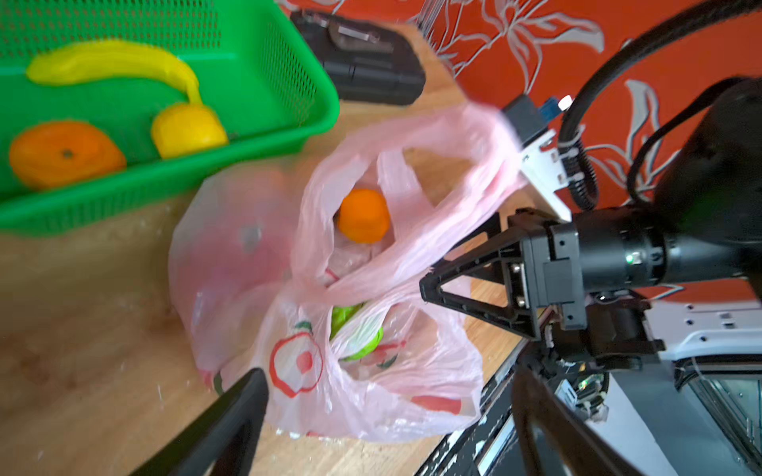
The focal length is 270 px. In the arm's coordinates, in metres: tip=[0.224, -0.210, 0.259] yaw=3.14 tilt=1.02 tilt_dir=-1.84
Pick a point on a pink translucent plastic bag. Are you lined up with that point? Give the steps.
Pink translucent plastic bag: at (324, 405)
Going straight down, the gripper lands at: (312, 386)
Error right in the image ≈ 0.010 m
Error up in the image ≈ -0.012 m
Image right, in the arm's axes = (cos(yaw), sin(yaw)) = (cos(3.14), sin(3.14)) = (-1.000, 0.002)
Image up, in the arm's axes = (-sin(yaw), cos(yaw)) = (-0.002, -1.000)
Move = error right · image right + error up · image up = 0.010 · (-1.000, 0.002) + (-0.012) · (-0.002, -1.000) = (-0.010, 0.012) m
New position = tip + move = (0.224, -0.210) + (-0.010, 0.012) = (0.214, -0.198) m
Length of the move = √((-0.010)² + 0.012²) = 0.016 m
Lined up (within 0.02 m)? 0.016 < 0.02, so yes
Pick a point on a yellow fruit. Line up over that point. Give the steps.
Yellow fruit: at (186, 127)
Going straight down, the gripper lands at: (312, 386)
Error right in the image ≈ -0.151 m
Error up in the image ≈ 0.221 m
Image right, in the arm's axes = (cos(yaw), sin(yaw)) = (cos(3.14), sin(3.14)) = (-1.000, 0.002)
Image up, in the arm's axes = (-sin(yaw), cos(yaw)) = (-0.002, -1.000)
Move = error right · image right + error up · image up = -0.151 · (-1.000, 0.002) + 0.221 · (-0.002, -1.000) = (0.151, -0.221) m
New position = tip + move = (0.224, -0.210) + (0.151, -0.221) = (0.375, -0.431) m
Length of the move = √(0.151² + (-0.221)²) = 0.268 m
Lined up before moving (within 0.02 m)? 0.268 ≥ 0.02, so no
